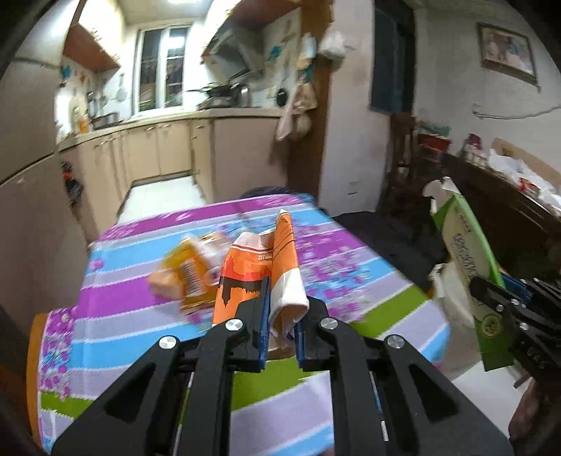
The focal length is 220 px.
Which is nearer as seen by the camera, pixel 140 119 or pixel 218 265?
pixel 218 265

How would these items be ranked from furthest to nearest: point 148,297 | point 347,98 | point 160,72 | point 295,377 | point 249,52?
point 160,72, point 249,52, point 347,98, point 148,297, point 295,377

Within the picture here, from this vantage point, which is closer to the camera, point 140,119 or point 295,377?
point 295,377

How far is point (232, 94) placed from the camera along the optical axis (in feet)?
4.376

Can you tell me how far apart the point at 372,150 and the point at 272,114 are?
736mm

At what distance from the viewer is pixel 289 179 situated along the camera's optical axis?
1.471 meters

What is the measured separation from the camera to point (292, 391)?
18.9 centimetres

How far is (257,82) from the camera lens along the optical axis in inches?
64.56

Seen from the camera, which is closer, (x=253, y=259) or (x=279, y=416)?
(x=253, y=259)

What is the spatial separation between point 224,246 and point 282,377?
0.765 ft

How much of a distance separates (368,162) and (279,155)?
0.634m

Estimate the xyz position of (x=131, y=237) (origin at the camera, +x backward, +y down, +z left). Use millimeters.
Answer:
(-415, 21, 350)

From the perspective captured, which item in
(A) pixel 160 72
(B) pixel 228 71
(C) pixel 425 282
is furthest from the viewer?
(A) pixel 160 72

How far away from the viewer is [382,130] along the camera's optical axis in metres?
1.320

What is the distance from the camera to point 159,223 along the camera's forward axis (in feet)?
1.571

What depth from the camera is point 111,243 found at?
1.269ft

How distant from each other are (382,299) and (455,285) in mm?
161

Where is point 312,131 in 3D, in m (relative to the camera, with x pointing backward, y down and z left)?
(-1.149, -0.560, -0.186)

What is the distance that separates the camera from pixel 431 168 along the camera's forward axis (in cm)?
141.1

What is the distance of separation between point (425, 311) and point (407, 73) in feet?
6.976

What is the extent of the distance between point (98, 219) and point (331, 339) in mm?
1500

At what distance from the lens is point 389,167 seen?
1.518m

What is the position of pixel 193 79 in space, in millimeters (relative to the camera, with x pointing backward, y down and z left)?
(-2300, -2085, 1226)
